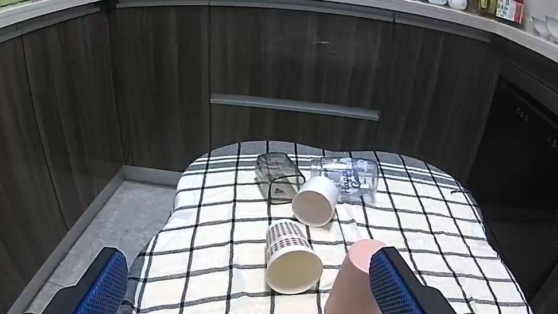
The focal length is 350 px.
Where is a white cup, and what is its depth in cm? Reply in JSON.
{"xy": [295, 268], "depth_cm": 42.6}
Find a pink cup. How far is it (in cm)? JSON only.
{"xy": [352, 313], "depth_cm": 36.3}
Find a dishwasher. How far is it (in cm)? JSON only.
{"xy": [543, 154], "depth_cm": 69.3}
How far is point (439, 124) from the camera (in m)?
1.120
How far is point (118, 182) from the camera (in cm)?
142.0
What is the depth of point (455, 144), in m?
1.142
